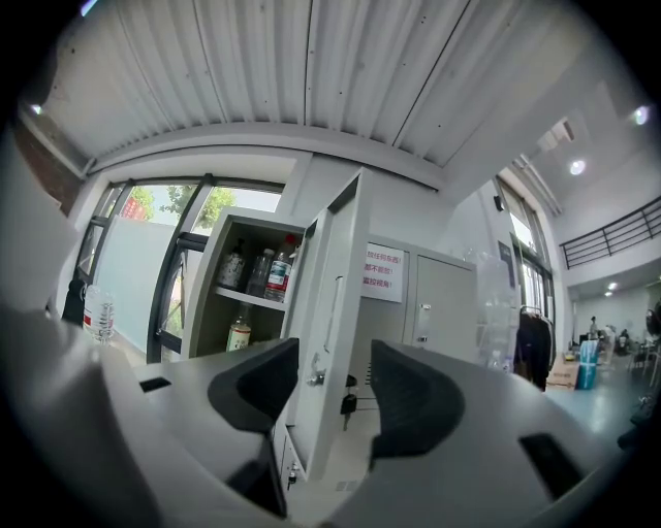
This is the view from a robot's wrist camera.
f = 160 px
Prompt: Less than 0.66 m between the lens and the spot at pixel column 445, row 332?
[a] Yes [b] No
Response: a

Prompt: From this vantage point, how far off is the spot at pixel column 280, row 205?
[a] 3.935 m [b] 1.483 m [c] 2.416 m [d] 0.910 m
Response: d

Prompt: What's the distance from my viewpoint to the spot at pixel column 326, row 217?
[a] 0.292 m [b] 0.428 m
Response: a

Prompt: What's the distance from my viewpoint to the spot at pixel column 354, row 302?
[a] 0.352 m [b] 0.162 m [c] 0.239 m [d] 0.110 m
Response: b

Prompt: Give me the difference in range between the spot at pixel column 458, row 164 and the spot at pixel column 206, row 330, the first being farther.
[a] 0.273 m [b] 0.562 m [c] 1.155 m
Response: b

Prompt: From the camera, how far is the spot at pixel column 227, row 173?
[a] 0.425 m [b] 0.254 m [c] 1.185 m [d] 0.710 m
Response: c

